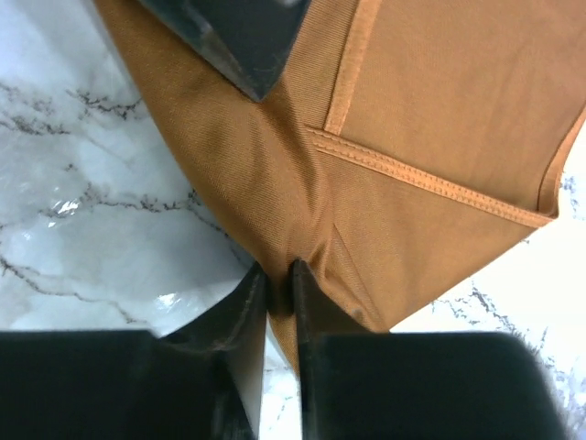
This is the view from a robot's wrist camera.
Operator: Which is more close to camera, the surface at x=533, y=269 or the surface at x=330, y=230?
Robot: The surface at x=330, y=230 sits closer.
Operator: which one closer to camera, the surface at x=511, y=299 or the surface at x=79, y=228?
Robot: Closer: the surface at x=79, y=228
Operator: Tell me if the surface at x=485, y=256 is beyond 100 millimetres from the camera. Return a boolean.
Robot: true
